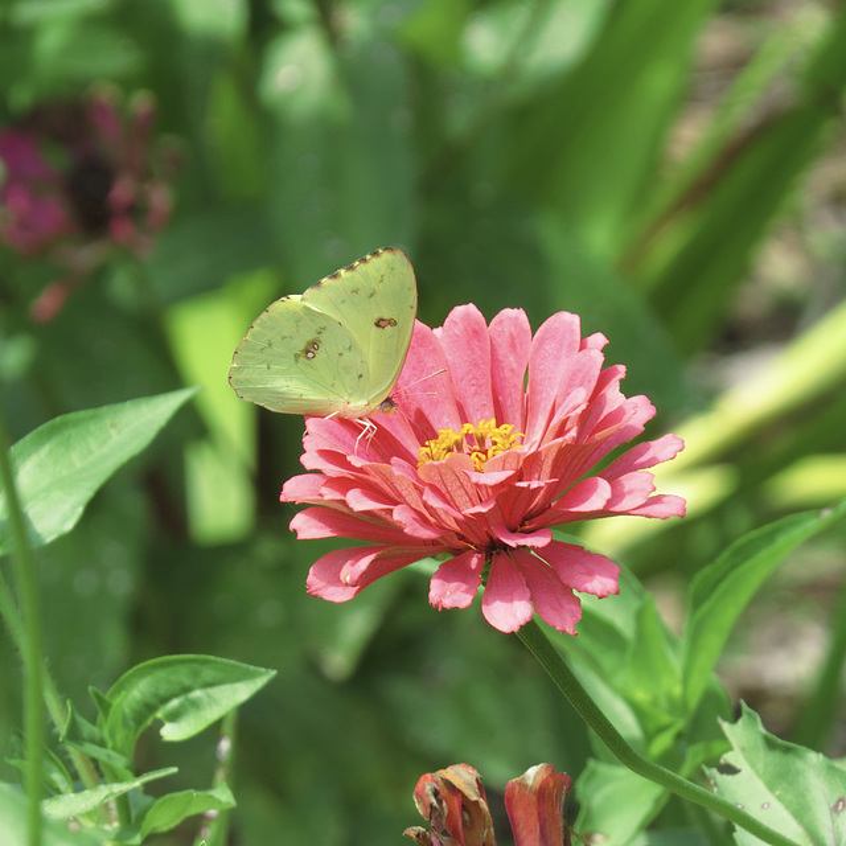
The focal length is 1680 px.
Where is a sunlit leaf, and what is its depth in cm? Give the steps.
Pixel: (179, 695)
Edges: (109, 715), (274, 670)
Size in pixels = sqrt((274 - 109)^2 + (715 - 670)^2) = 171 px
True size: about 3.2 cm
Depth = focal length * true size / size in pixels = 1680 * 3.2 / 171 = 31.4 cm
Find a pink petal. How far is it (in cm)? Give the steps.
Pixel: (549, 369)
Edges: (529, 442), (563, 312)
Size in pixels = sqrt((563 - 529)^2 + (442 - 312)^2) = 134 px
True size: about 2.6 cm
Depth = focal length * true size / size in pixels = 1680 * 2.6 / 134 = 32.6 cm
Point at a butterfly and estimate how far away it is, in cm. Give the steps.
Pixel: (332, 341)
Edges: (246, 399), (415, 283)
Size in pixels = sqrt((415 - 246)^2 + (399 - 283)^2) = 205 px
True size: about 4.2 cm
Depth = focal length * true size / size in pixels = 1680 * 4.2 / 205 = 34.4 cm
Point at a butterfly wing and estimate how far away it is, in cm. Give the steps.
Pixel: (372, 317)
Edges: (369, 254), (377, 407)
Size in pixels = sqrt((377 - 369)^2 + (407 - 254)^2) = 153 px
True size: about 3.1 cm
Depth = focal length * true size / size in pixels = 1680 * 3.1 / 153 = 34.0 cm
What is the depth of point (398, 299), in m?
0.329
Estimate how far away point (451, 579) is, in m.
0.291
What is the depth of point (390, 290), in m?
0.329
